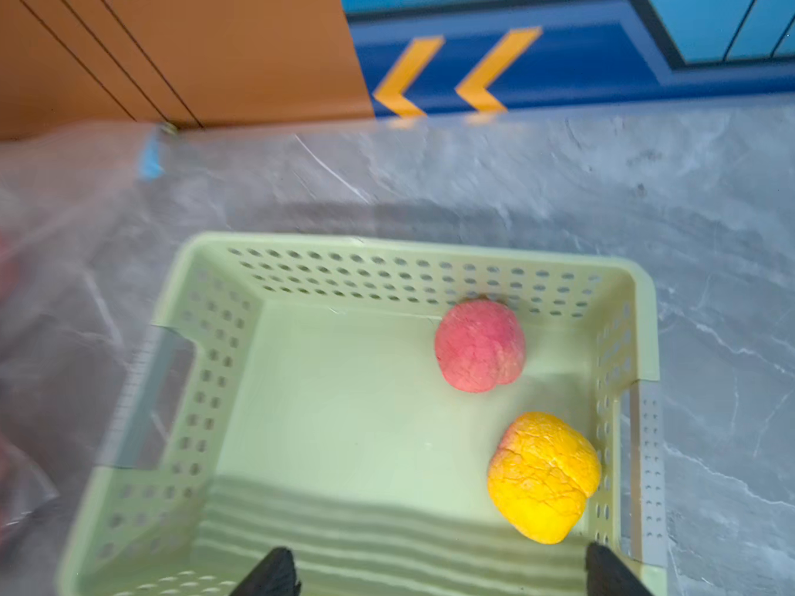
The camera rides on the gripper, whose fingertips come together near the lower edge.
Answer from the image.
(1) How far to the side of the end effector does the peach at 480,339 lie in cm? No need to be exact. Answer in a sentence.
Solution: The arm's lateral step to align the jaws with the peach at 480,339 is 2 cm right.
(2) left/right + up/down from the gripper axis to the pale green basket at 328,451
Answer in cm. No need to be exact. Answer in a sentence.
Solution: The sideways and vertical offset from the gripper's axis to the pale green basket at 328,451 is 8 cm left and 11 cm down.
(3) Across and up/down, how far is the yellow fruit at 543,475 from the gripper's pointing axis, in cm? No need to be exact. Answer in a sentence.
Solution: To line the gripper up with the yellow fruit at 543,475 in its own frame, it should move 6 cm right and 7 cm down.
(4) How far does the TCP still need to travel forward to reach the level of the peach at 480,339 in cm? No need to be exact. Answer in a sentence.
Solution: Depth-wise, along the approach, the peach at 480,339 lies in front of the fingers by 16 cm.
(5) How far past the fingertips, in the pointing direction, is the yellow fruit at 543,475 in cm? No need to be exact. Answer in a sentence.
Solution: The gripper's remaining advance to be level with the yellow fruit at 543,475 is 10 cm.
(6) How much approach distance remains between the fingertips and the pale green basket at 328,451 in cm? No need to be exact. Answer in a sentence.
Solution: The fingertips would draw level with the pale green basket at 328,451 after a forward move of 16 cm.
